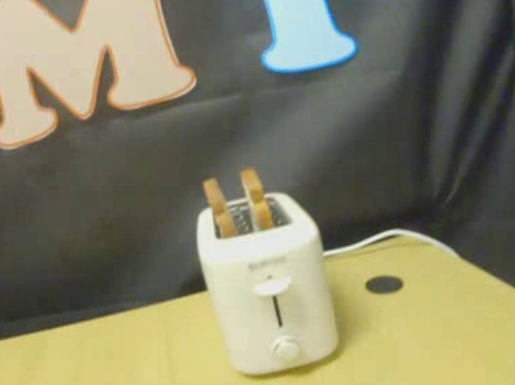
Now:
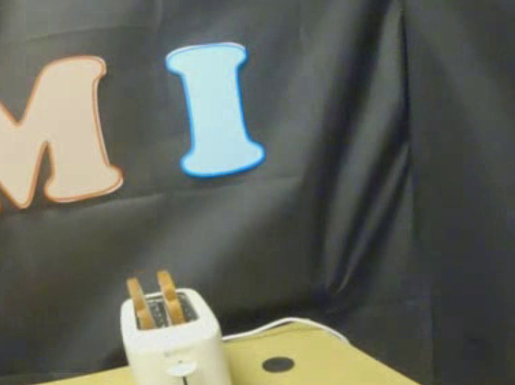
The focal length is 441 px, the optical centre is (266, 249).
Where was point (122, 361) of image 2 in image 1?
[200, 283]
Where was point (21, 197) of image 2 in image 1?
[81, 107]
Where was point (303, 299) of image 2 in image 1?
[409, 209]
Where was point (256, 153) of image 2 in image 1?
[347, 46]
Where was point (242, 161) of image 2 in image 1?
[332, 54]
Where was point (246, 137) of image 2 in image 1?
[334, 29]
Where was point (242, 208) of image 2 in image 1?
[336, 103]
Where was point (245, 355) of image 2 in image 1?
[346, 274]
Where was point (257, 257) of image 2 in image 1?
[356, 159]
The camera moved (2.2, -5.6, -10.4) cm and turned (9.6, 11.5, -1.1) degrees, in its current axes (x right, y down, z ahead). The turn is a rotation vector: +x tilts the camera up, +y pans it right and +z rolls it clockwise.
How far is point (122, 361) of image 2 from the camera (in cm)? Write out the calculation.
Same point in image 1: (200, 283)
Lens distortion: too large to triangulate
Depth by eye ≈ 84.2 cm
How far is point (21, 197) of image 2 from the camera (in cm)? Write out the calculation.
Same point in image 1: (81, 107)
Lens distortion: too large to triangulate
Depth by eye ≈ 72.0 cm
